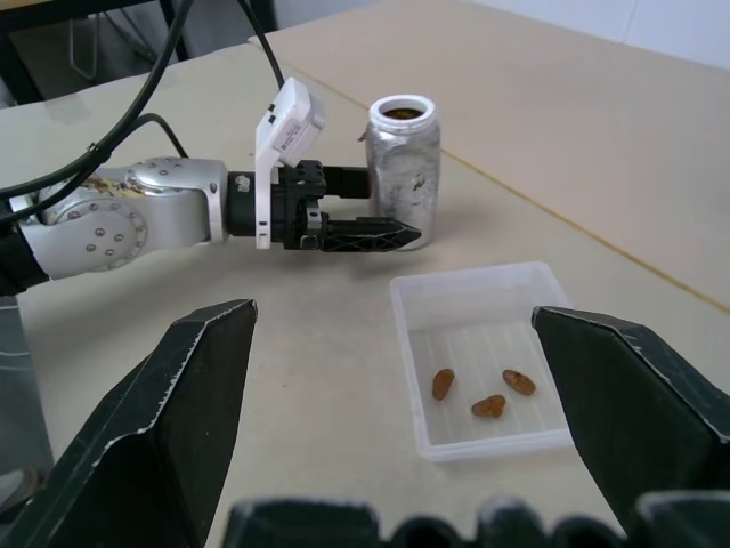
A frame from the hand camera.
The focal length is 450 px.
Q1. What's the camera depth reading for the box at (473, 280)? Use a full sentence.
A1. Measured from the camera, the box at (473, 280) is 29.5 cm away.

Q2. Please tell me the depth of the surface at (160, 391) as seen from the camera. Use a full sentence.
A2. From the look of it, the surface at (160, 391) is 6.1 cm from the camera.

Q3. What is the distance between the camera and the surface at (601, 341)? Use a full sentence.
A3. From the lens, the surface at (601, 341) is about 7.7 cm away.

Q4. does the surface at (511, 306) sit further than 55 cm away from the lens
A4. no

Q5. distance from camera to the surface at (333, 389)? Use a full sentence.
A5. Looking through the camera, the surface at (333, 389) is about 27.1 cm away.

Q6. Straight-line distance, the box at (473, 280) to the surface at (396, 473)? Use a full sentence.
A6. The actual distance between the box at (473, 280) and the surface at (396, 473) is close to 12.9 cm.

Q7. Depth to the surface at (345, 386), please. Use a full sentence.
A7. Relative to the camera, the surface at (345, 386) sits at a depth of 27.2 cm.

